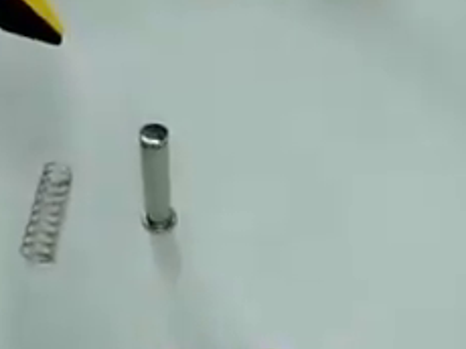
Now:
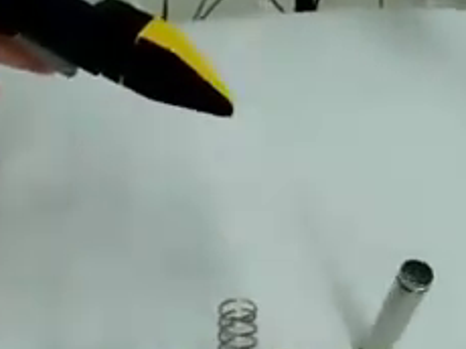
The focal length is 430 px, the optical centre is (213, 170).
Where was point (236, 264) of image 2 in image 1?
[69, 142]
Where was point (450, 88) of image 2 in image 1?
[324, 16]
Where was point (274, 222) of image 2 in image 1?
[109, 112]
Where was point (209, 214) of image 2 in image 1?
[61, 106]
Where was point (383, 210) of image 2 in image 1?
[207, 108]
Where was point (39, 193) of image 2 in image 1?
out of view
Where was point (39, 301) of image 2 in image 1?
out of view
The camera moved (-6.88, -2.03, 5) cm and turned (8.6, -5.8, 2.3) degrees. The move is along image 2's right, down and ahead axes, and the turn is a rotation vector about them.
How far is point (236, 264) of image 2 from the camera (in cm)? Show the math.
In image 1: (69, 142)
Lens distortion: too large to triangulate
Depth ≈ 19.4 cm
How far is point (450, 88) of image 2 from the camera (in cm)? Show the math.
In image 1: (324, 16)
Lens distortion: too large to triangulate
Depth ≈ 32.5 cm
